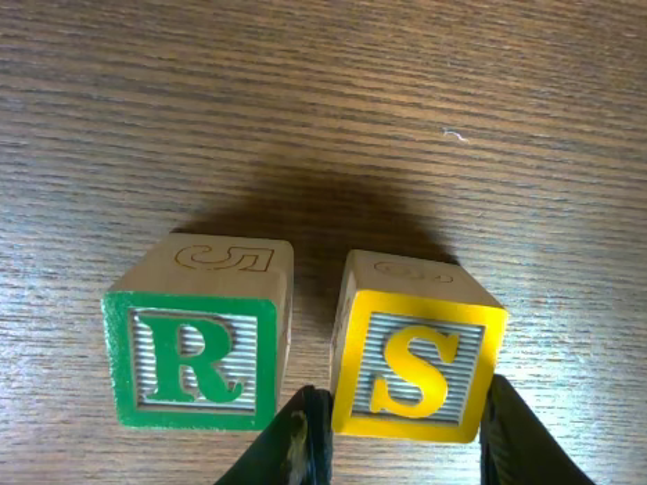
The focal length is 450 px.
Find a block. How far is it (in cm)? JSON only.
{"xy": [198, 305], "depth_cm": 8.1}
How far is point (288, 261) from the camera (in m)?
0.102
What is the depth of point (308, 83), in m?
0.099
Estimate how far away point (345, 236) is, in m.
0.112
